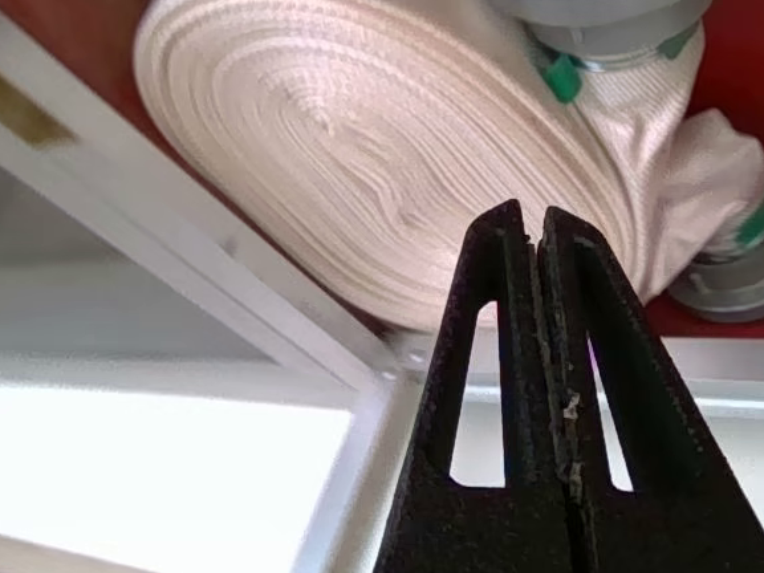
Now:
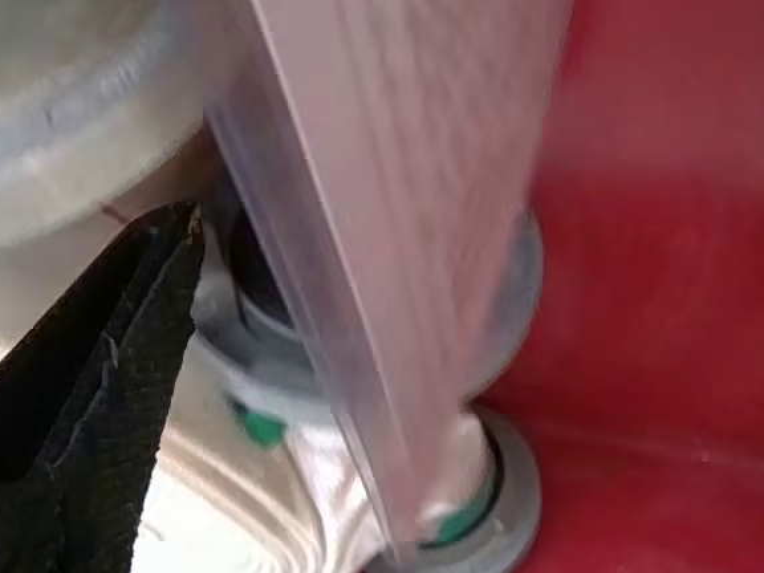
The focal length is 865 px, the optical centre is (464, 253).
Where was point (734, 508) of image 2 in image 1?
out of view
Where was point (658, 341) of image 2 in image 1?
out of view
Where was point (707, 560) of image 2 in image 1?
out of view
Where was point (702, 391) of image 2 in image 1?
out of view
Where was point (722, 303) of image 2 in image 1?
out of view
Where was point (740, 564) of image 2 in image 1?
out of view
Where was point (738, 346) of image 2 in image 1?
out of view
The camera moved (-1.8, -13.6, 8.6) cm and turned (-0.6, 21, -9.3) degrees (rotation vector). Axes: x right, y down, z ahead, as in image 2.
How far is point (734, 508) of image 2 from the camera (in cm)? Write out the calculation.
In image 1: out of view, so can't triangulate
Depth by eye: about 46.7 cm
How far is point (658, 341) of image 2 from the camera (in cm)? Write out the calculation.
In image 1: out of view, so can't triangulate
Depth by eye: about 40.1 cm
